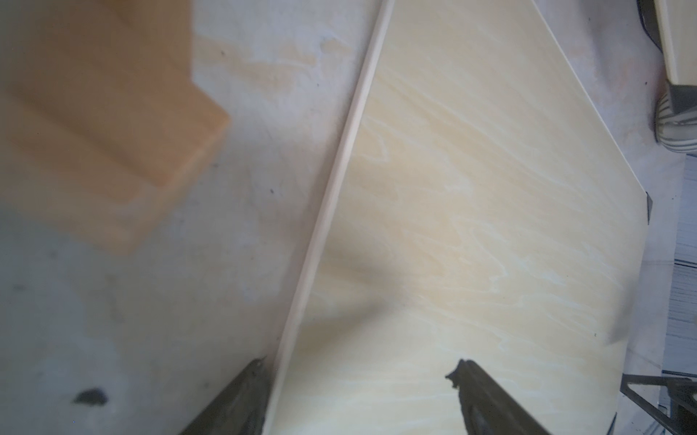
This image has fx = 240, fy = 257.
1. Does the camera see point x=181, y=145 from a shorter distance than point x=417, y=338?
Yes
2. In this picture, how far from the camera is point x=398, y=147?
About 115 mm
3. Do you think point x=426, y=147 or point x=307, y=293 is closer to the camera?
Point x=307, y=293
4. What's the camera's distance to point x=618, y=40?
About 249 mm
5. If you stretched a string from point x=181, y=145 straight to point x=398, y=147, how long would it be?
About 85 mm
